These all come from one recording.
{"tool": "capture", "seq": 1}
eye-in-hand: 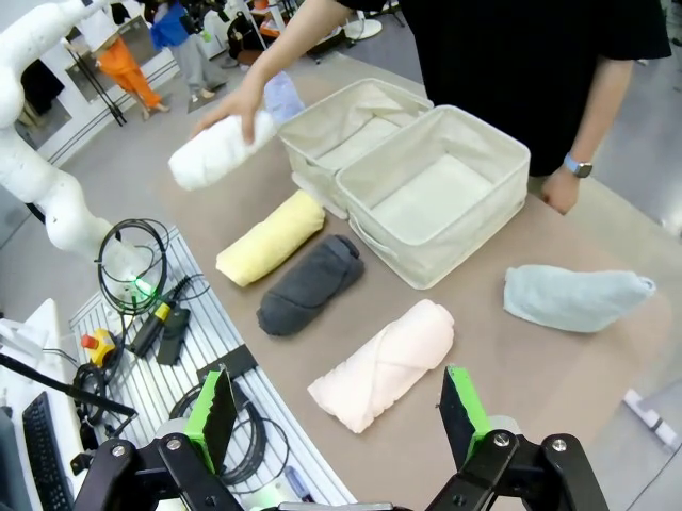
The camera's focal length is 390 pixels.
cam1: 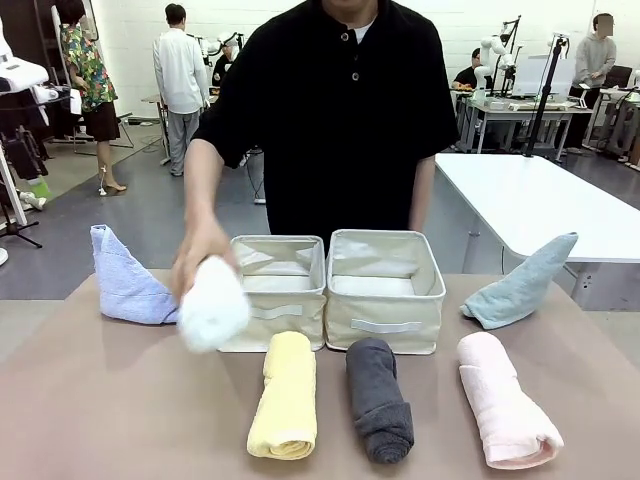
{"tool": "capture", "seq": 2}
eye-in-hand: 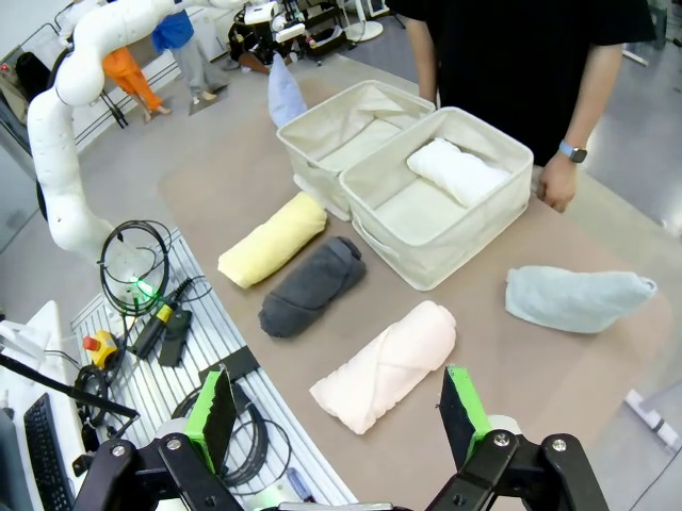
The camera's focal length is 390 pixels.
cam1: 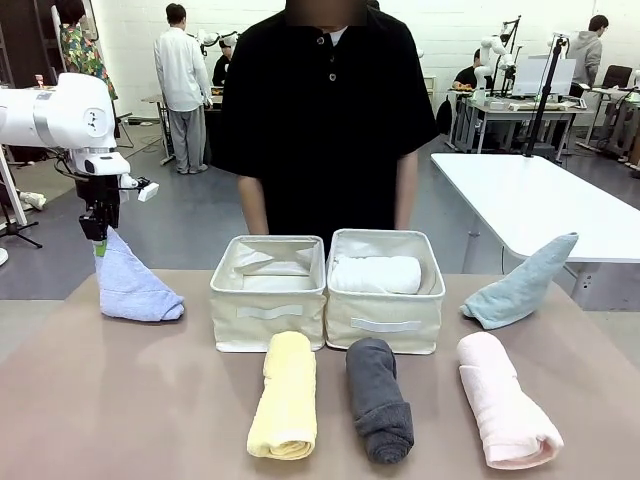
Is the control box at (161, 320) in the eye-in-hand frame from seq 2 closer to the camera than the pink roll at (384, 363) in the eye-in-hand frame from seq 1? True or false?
false

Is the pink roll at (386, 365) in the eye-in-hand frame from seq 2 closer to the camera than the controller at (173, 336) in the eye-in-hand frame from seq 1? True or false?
true

